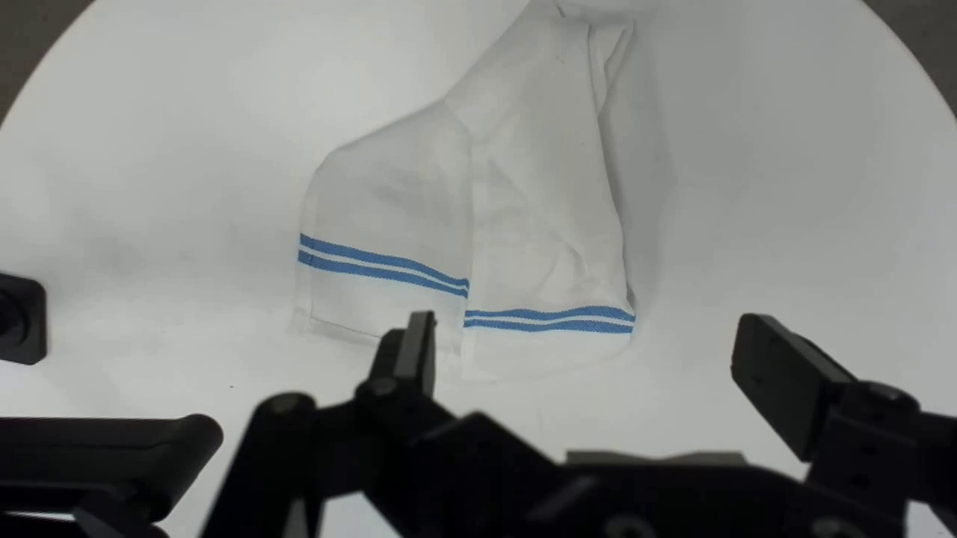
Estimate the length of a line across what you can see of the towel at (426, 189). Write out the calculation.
Actual span ≈ 23.2 cm
Opposite edges: (307, 190), (609, 188)
Span in pixels = √((609 − 307)² + (190 − 188)²) = 302 px
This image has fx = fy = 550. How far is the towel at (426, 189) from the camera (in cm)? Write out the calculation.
Depth = focal length × actual span ÷ span in pixels = 550 × 23.2 ÷ 302 = 42.3 cm
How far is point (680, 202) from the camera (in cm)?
41.0
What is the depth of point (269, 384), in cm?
48.1
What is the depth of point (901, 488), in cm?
8.4
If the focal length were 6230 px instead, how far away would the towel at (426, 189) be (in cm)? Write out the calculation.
Depth = focal length × actual span ÷ span in pixels = 6230 × 23.2 ÷ 302 = 478.6 cm
